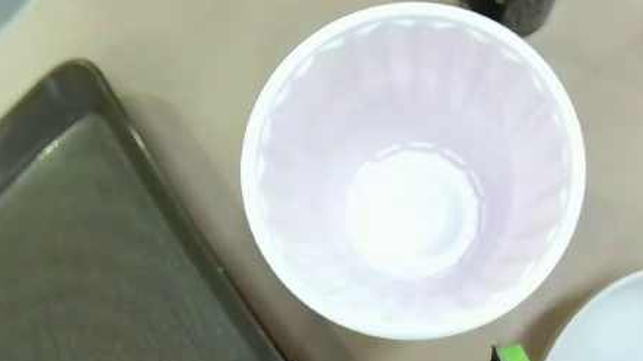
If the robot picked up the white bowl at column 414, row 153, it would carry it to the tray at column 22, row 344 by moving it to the left in the frame.
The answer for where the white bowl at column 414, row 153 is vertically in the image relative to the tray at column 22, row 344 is up.
